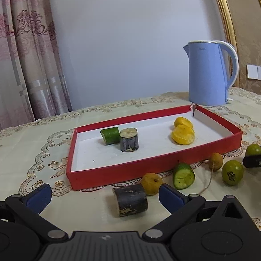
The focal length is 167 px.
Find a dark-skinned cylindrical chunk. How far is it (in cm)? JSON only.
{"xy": [130, 202], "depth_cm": 17.0}
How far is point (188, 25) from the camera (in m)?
0.81
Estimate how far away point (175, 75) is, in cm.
112.1
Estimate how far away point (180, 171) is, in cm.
19.4
